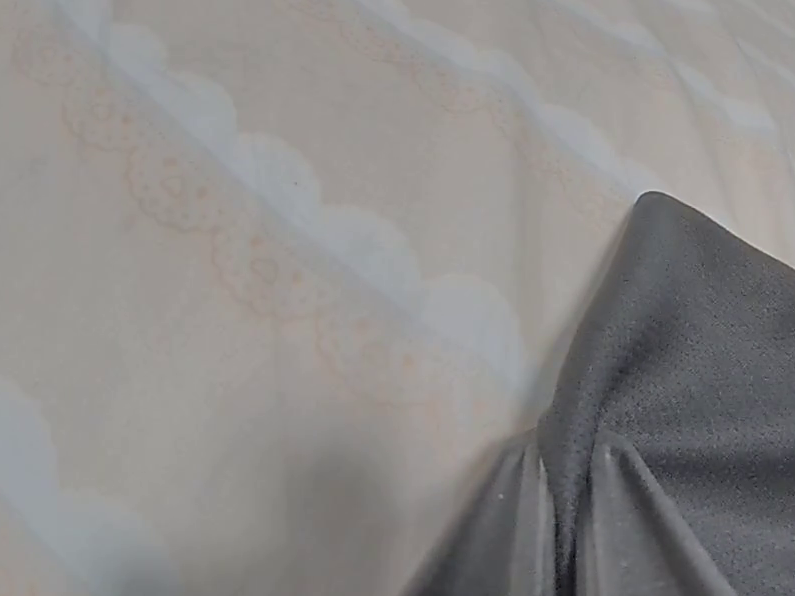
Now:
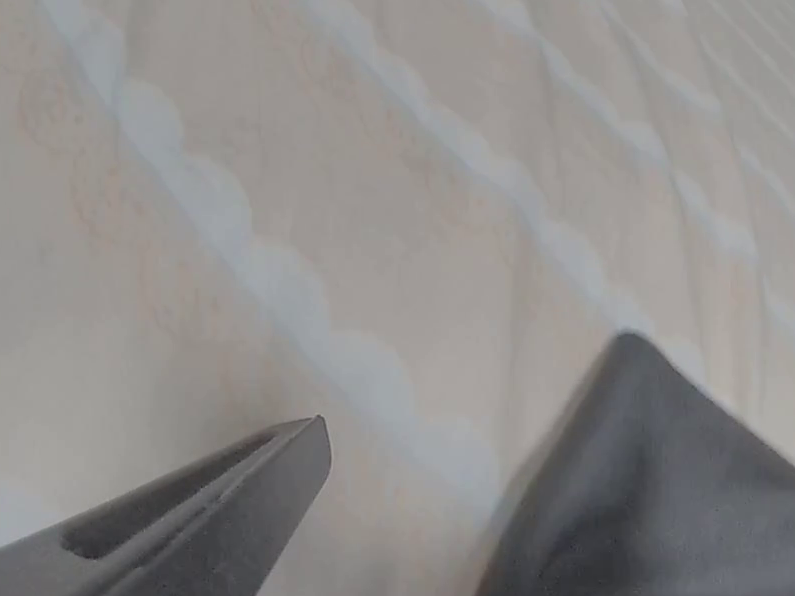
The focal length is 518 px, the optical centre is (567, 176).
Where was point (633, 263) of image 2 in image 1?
[643, 140]
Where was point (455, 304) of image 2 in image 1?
[455, 178]
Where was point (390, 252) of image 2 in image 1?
[381, 135]
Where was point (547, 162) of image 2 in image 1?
[537, 57]
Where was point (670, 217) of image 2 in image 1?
[676, 101]
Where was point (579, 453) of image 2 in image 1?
[608, 307]
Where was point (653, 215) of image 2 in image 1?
[658, 99]
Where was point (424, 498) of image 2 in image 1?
[438, 366]
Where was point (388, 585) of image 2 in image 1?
[404, 464]
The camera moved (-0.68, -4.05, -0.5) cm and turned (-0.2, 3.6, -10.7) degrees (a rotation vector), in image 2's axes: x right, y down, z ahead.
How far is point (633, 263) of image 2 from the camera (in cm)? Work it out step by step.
In image 1: (643, 140)
Lens distortion: small
Corrected for the turn = (643, 140) rotated by (0.2, -3.6, 10.7) degrees = (616, 150)
Shift in y = 150 − 263 = -113 px
Pixels from centre = 150 − 176 = -26 px
Depth = (focal length × move down − pixels from centre × move ahead) ÷ shift = (518 × (-4.05) − (-26) × (-0.5)) ÷ (-113) = (-2097.9 − 13) ÷ (-113) = -2110.9 ÷ (-113) = 18.7 cm
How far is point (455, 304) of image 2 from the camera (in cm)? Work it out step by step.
In image 1: (455, 178)
Lens distortion: small
Corrected for the turn = (455, 178) rotated by (0.2, -3.6, 10.7) degrees = (422, 152)
Shift in y = 152 − 304 = -152 px
Pixels from centre = 152 − 176 = -24 px
Depth = (focal length × move down − pixels from centre × move ahead) ÷ shift = (518 × (-4.05) − (-24) × (-0.5)) ÷ (-152) = (-2097.9 − 12) ÷ (-152) = -2109.9 ÷ (-152) = 13.9 cm
